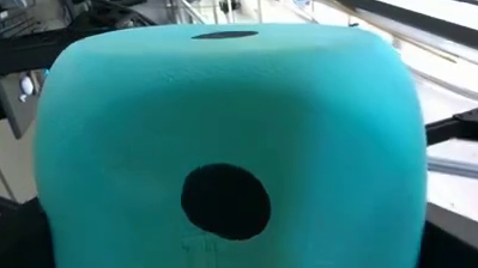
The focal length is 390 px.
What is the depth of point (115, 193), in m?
0.073
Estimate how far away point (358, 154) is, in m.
0.066
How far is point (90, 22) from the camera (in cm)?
49.8
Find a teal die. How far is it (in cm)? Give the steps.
Pixel: (230, 144)
Edges: (37, 180), (425, 180)
Apparent span = 425 - 37 = 388 px
True span ≈ 7.3 cm
Depth = focal length * true span / apparent span = 390 * 7.3 / 388 = 7.3 cm
